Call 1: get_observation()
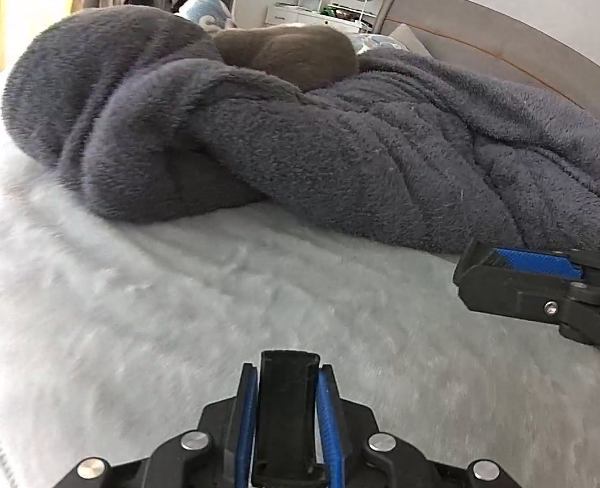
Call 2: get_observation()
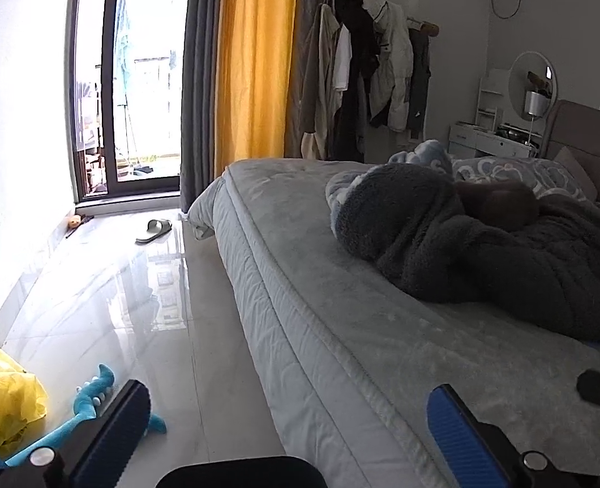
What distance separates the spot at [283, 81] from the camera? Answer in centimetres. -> 188.8 cm from the camera.
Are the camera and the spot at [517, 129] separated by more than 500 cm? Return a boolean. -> False
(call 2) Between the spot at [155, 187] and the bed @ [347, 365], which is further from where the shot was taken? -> It's the spot at [155, 187].
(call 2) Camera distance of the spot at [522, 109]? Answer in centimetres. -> 210.2 cm from the camera.
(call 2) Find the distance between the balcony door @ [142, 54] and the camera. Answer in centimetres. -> I'd say 182.2 cm.
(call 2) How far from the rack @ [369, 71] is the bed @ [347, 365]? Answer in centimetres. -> roughly 189.3 cm
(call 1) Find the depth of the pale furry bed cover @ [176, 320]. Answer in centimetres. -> 18.6 cm, roughly.
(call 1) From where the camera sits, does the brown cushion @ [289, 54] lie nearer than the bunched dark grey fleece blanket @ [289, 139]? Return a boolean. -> False
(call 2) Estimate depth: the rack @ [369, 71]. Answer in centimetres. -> 182.7 cm.
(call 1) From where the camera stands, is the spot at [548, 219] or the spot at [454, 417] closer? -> Looks like the spot at [454, 417].
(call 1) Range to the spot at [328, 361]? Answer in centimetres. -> The camera is 19.2 cm from the spot at [328, 361].
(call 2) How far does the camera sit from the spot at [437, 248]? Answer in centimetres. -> Somewhere near 44.6 cm.
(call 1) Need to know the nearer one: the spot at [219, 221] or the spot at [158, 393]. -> The spot at [158, 393] is nearer the lens.
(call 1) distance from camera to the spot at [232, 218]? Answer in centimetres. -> Depth: 30.1 cm.
